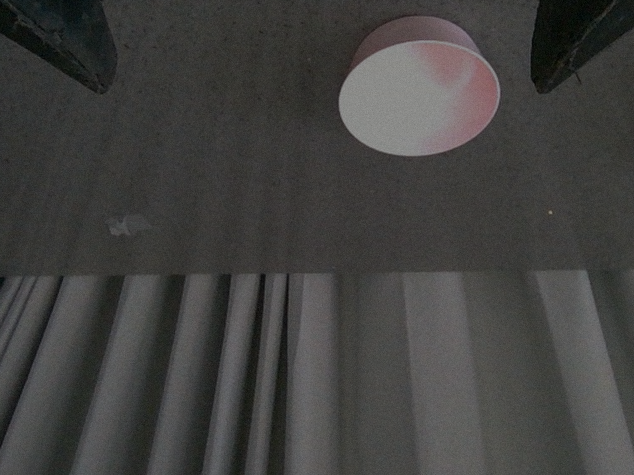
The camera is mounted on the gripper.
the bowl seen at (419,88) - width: 0.121 m.
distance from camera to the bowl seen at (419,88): 0.427 m.
